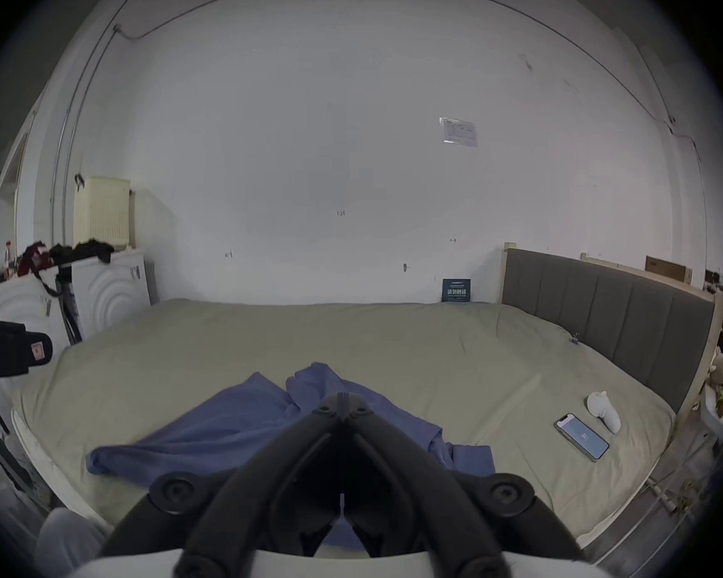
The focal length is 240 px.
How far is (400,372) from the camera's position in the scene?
582mm

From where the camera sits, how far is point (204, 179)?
107.3 centimetres

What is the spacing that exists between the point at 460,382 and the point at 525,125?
1.634m

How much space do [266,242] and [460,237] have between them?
3.448 feet

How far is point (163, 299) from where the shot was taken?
1210mm

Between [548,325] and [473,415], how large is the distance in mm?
630

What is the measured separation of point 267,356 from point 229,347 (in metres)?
0.150

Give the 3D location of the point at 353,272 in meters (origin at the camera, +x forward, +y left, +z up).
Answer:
(1.233, 0.039, 0.087)

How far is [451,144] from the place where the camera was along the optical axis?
3.614ft

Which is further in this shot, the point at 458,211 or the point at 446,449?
the point at 458,211

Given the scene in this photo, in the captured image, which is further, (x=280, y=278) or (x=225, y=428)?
(x=280, y=278)

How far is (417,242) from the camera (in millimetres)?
1215

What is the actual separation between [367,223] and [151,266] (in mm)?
1424

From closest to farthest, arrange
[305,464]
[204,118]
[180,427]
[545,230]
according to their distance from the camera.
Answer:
[305,464], [180,427], [204,118], [545,230]

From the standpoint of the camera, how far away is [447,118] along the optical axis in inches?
41.88

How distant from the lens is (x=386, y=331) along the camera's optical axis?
2.756ft

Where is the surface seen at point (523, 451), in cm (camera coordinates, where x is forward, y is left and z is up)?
(29.9, -30.1, -29.1)

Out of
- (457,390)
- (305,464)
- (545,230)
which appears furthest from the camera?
(545,230)

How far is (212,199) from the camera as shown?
1.104m

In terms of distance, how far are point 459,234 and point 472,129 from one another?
647mm

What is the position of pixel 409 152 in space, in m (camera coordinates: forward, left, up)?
(1.109, -0.264, 0.718)

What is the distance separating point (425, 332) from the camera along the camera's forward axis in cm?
82.7

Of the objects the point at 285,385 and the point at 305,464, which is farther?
the point at 285,385
